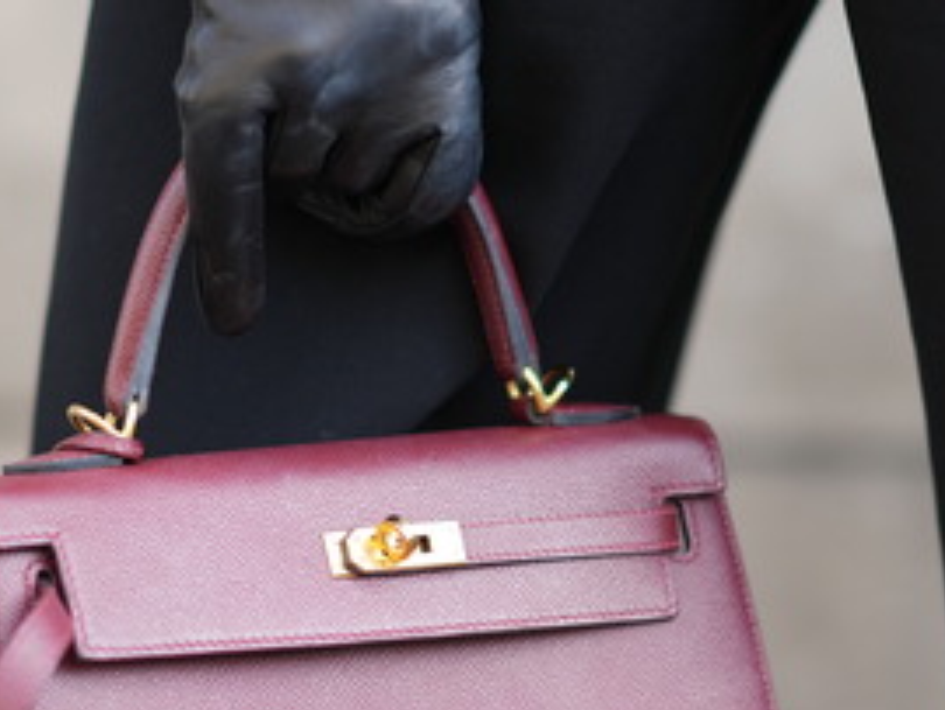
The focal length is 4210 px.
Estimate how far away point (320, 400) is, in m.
1.32
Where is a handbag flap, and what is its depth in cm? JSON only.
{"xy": [316, 494], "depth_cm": 128.2}
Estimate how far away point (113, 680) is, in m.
1.25
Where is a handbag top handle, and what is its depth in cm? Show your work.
Position in the image: (488, 295)
Opposite edges: (124, 323), (628, 414)
Apparent size = sqrt((628 - 124)^2 + (414 - 323)^2) = 512 px
True size ≈ 15.5 cm
Depth = focal length * true size / apparent size = 4210 * 15.5 / 512 = 127.5 cm
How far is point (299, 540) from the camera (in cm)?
127.5
